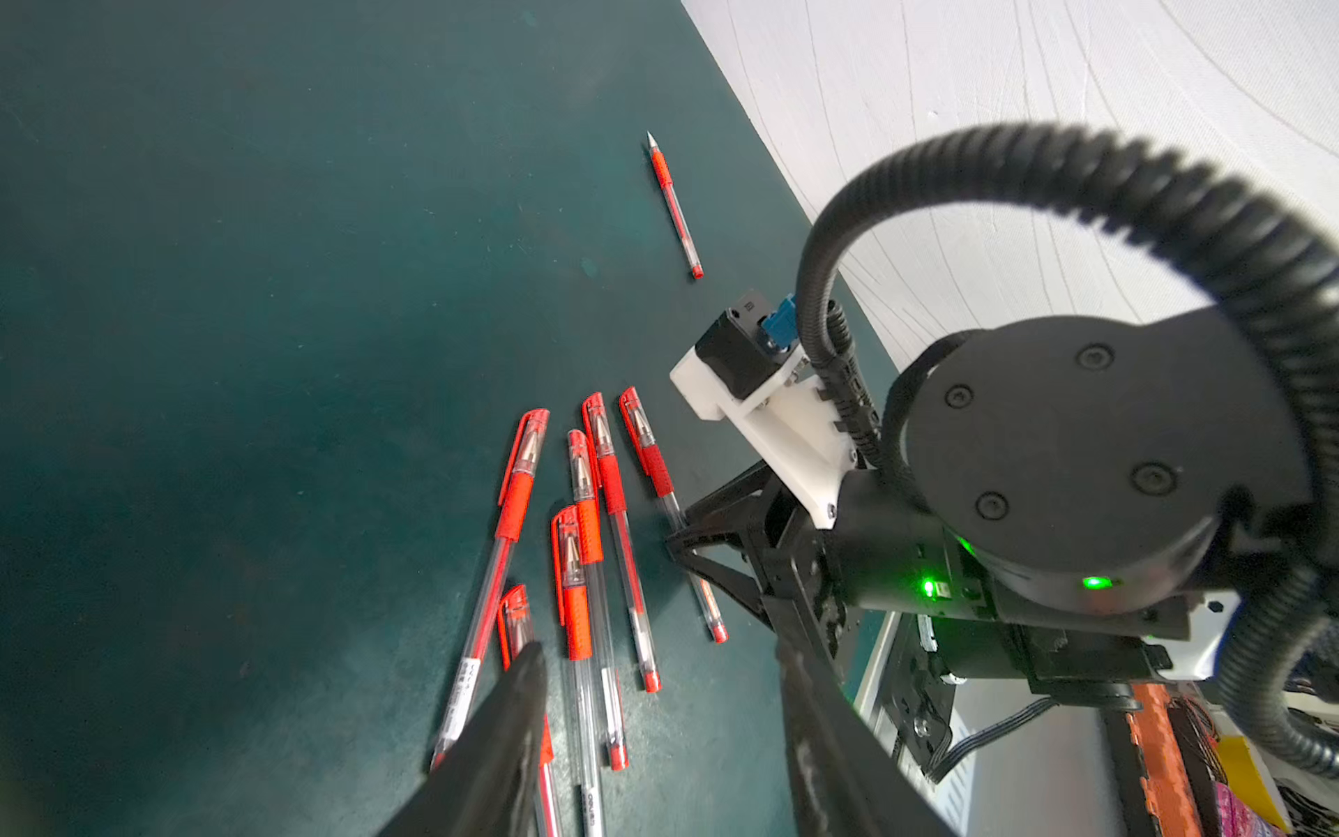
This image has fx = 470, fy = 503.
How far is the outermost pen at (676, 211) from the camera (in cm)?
41.5
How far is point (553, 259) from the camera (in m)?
0.294
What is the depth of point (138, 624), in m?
0.138
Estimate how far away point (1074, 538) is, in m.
0.109
